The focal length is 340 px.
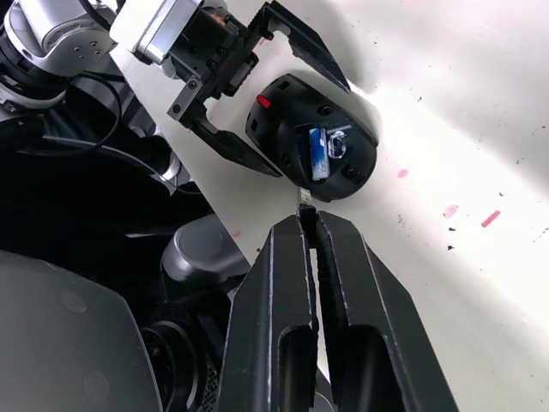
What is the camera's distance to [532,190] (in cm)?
17.1

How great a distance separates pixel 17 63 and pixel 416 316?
0.316 meters

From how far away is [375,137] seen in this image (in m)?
0.224

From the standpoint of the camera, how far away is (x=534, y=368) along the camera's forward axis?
16.0 cm

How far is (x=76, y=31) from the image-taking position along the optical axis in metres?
0.232

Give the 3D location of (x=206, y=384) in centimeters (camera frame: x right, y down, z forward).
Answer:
(-6.7, 17.9, 33.1)

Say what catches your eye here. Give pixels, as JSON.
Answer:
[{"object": "receiver", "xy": [304, 196]}]

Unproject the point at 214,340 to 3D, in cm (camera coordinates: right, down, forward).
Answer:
(-6.2, 14.2, 34.8)

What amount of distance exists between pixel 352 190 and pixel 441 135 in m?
0.062

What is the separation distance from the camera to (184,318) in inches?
14.20

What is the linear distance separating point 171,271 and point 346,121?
31.7 centimetres

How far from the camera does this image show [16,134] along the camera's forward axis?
30.7 cm

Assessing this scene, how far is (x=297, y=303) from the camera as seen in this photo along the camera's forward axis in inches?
2.45

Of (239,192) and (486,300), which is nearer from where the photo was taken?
(486,300)

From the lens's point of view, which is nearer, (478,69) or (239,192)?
(478,69)

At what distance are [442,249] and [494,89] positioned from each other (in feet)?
0.310

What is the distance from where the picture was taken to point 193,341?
339 mm

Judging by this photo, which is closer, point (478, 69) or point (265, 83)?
point (478, 69)
